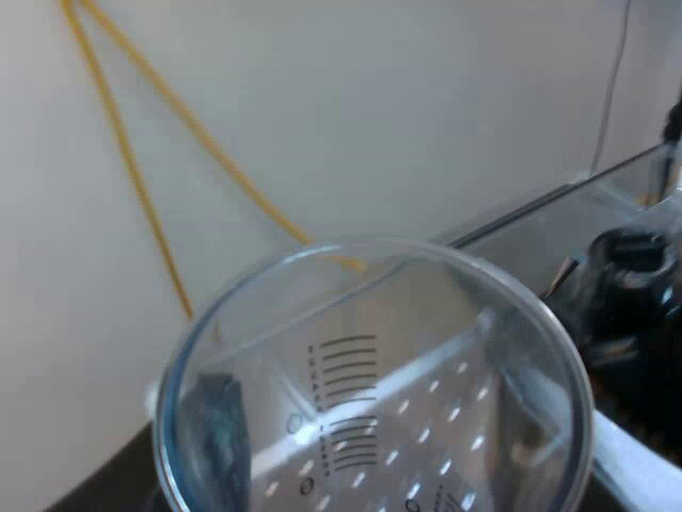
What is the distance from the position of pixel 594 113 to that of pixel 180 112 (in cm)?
85.7

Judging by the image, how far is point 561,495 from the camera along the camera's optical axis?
8.8 centimetres

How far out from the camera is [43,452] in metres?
1.043

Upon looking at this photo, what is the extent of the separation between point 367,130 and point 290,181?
157 millimetres

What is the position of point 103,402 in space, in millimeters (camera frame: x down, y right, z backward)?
(209, -394, -1043)

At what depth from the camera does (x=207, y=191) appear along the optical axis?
99.2cm

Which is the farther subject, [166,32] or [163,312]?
[163,312]

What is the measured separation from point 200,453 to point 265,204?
0.991 meters

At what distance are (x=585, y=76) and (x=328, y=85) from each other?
56.4 centimetres

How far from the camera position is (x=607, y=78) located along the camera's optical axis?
128.8 centimetres

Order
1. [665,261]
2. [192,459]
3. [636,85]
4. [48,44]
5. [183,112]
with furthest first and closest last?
[636,85] > [183,112] > [48,44] > [665,261] > [192,459]

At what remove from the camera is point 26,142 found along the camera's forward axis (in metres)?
0.808

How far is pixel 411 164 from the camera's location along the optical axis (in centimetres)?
120.3

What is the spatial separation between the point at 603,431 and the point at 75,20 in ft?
2.754

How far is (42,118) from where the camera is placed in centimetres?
80.7

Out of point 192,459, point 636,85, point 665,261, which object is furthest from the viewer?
point 636,85

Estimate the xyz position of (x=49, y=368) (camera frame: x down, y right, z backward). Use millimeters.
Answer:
(142, -442, -962)

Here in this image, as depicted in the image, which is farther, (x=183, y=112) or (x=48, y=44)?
(x=183, y=112)

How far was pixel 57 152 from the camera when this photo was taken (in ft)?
2.735

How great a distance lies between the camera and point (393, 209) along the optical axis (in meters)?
1.250

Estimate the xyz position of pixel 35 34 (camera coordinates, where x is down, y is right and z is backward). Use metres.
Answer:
(-0.277, -0.366, -0.759)

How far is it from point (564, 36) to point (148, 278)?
2.759 feet
